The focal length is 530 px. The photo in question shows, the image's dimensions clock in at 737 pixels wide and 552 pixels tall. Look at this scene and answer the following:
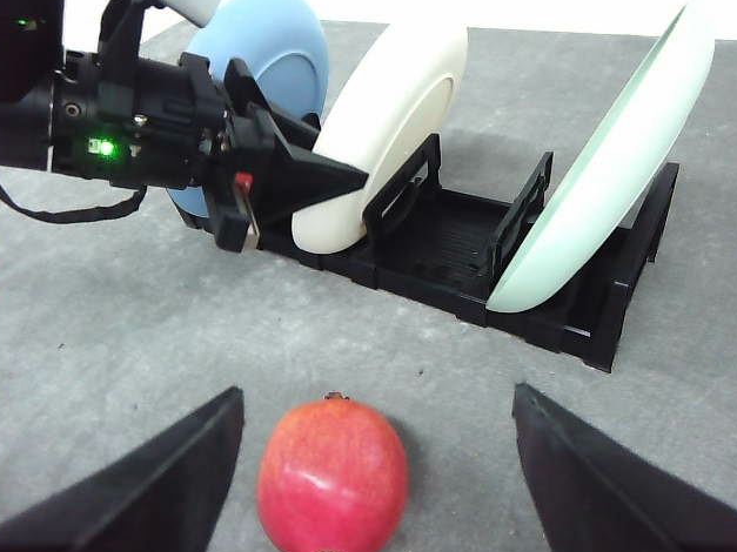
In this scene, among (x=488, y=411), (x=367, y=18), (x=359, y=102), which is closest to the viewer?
(x=359, y=102)

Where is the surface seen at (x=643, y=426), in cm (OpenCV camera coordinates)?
(15.7, 8.6, 30.3)

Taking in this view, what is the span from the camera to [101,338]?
0.434 metres

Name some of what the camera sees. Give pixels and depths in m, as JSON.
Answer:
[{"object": "fruit", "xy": [330, 484], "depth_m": 0.245}, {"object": "cream plate", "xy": [390, 112], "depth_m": 0.307}]

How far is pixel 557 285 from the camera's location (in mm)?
272

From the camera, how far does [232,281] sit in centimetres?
45.3

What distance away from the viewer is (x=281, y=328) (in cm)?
40.5

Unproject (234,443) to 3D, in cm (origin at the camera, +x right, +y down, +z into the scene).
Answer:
(-2.9, 3.6, 11.7)

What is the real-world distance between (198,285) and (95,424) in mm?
132

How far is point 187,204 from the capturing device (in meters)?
0.424

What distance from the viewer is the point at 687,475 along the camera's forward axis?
281 millimetres

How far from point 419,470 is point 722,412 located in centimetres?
17.5

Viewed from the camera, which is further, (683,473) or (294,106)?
(294,106)

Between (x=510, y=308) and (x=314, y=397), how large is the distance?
0.145 meters

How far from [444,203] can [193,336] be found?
0.235m

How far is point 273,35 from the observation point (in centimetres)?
37.0

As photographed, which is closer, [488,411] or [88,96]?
[88,96]

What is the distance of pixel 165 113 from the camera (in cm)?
27.6
